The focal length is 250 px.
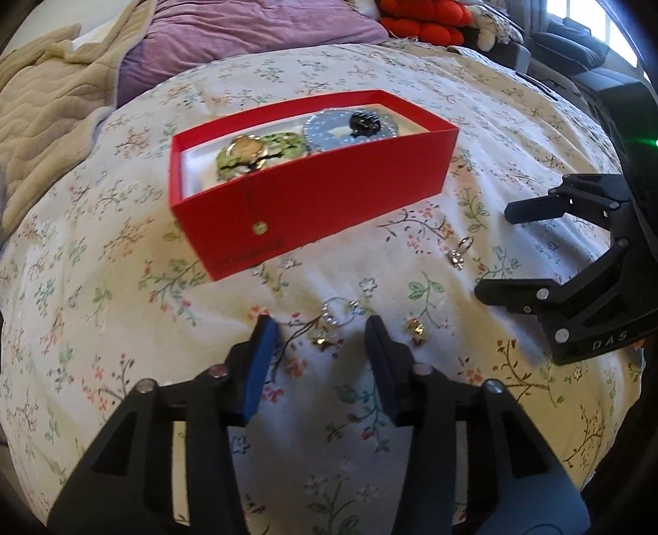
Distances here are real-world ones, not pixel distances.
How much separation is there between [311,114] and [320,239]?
0.104 meters

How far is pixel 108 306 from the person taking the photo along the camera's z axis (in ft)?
0.416

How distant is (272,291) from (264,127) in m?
0.119

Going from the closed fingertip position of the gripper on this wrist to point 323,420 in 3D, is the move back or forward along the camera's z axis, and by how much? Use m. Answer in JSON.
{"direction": "back", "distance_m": 0.037}

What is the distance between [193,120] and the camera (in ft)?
0.871

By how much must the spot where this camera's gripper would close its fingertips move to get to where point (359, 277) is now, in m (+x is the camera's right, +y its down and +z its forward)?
(0.023, -0.025, 0.007)

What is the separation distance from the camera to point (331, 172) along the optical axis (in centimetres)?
12.0

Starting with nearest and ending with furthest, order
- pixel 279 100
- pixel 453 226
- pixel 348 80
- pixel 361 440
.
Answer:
pixel 361 440 → pixel 453 226 → pixel 279 100 → pixel 348 80

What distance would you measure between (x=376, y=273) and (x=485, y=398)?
0.299 ft

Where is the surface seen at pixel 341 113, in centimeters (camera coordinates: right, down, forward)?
(1.8, -11.5, 17.6)

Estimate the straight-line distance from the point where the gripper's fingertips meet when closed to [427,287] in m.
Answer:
0.065

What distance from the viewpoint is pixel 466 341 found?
11.2 centimetres

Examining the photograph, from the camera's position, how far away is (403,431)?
8.8 cm

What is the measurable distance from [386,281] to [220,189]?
97mm

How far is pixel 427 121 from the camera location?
0.158 metres

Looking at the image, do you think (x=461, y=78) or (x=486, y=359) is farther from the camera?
(x=461, y=78)

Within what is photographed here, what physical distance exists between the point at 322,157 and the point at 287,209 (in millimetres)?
31

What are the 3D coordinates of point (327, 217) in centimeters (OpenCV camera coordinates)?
(0.5, -2.4, 14.2)

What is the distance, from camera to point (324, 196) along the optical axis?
12.9cm

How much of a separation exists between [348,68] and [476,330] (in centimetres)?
44.0

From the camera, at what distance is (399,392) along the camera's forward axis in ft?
0.222

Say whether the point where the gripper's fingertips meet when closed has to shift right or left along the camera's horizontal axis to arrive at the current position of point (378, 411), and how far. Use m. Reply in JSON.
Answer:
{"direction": "right", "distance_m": 0.027}

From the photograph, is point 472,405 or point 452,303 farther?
point 452,303

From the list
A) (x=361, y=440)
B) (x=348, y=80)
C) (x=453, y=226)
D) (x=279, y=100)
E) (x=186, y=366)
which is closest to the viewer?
(x=361, y=440)

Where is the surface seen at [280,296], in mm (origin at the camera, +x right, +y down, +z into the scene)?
(-20, 19, 130)

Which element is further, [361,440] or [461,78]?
[461,78]

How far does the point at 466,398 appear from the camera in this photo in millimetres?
62
